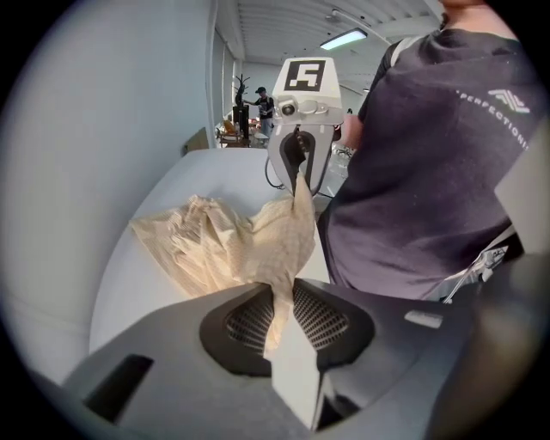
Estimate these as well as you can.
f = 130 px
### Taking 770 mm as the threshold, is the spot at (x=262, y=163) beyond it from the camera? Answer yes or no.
No

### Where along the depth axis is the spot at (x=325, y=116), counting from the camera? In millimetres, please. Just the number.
141

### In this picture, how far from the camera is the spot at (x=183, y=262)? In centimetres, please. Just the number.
22.3

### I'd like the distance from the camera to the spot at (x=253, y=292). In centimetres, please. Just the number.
8.7

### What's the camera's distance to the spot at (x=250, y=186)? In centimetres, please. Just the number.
44.3

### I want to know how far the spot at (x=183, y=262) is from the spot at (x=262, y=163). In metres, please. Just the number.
0.487

